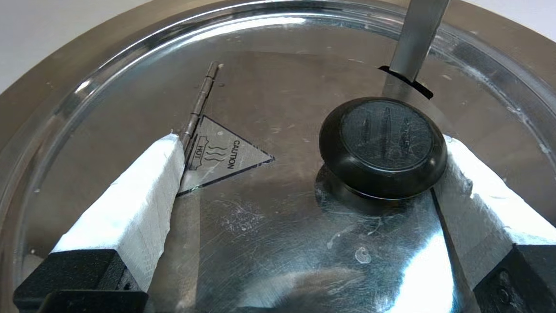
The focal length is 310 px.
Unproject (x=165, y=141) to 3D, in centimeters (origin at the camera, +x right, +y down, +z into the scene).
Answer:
(-4.7, -0.6, 12.8)

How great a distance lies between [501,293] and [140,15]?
0.225 metres

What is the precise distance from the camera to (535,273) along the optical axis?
2.95 inches

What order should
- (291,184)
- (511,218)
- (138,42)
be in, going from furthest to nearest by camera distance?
(138,42) > (291,184) > (511,218)

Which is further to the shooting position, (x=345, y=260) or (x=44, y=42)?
(x=44, y=42)

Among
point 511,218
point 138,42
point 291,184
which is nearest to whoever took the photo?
point 511,218

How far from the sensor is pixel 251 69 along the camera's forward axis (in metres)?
0.167

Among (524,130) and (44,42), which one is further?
(44,42)

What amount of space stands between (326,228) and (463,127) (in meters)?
0.081

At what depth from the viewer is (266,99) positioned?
0.505 ft

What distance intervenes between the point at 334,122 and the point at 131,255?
0.080 meters

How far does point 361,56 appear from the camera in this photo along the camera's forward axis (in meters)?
0.172

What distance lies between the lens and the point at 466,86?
0.506 ft

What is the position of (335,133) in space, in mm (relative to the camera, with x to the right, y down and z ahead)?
(20, -8, 111)

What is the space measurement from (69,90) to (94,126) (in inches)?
1.08

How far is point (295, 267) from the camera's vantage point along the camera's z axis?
0.114m

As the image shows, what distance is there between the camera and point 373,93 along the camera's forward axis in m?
0.154

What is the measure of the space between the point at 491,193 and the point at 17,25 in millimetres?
288

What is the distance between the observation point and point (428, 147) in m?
0.106

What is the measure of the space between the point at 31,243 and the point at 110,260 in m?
0.060

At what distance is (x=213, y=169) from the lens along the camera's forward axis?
5.15 inches

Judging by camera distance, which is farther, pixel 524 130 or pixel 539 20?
pixel 539 20

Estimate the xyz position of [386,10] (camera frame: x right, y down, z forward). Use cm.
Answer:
(6.4, -8.7, 18.6)
